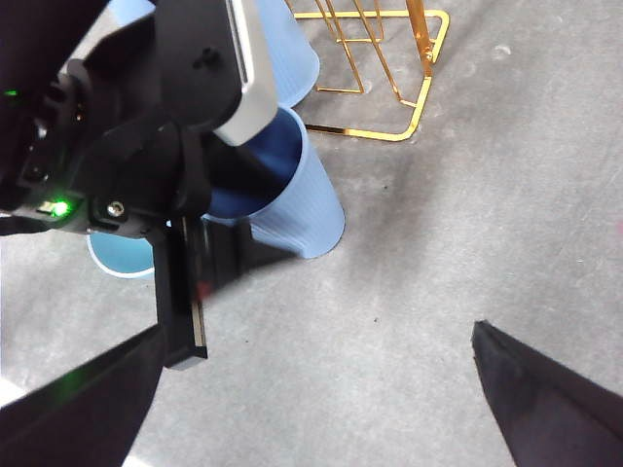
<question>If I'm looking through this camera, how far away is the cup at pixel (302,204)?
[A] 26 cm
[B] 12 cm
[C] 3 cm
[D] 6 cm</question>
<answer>A</answer>
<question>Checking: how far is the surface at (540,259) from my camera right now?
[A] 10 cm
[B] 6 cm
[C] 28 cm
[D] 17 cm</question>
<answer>C</answer>
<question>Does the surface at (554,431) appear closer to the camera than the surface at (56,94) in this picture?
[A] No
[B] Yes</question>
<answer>B</answer>
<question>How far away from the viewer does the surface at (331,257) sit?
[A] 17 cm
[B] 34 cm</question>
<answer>B</answer>
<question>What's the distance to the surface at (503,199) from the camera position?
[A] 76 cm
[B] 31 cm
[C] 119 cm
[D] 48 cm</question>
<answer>B</answer>
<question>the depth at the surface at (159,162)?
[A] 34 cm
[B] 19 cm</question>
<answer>B</answer>
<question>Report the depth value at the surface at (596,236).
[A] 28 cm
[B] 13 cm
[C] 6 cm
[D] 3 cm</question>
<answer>A</answer>
